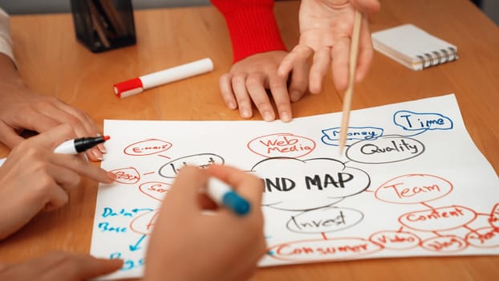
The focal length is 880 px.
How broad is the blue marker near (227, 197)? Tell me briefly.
15 millimeters
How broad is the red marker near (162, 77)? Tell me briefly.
18 millimeters
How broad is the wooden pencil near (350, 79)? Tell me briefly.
7 millimeters
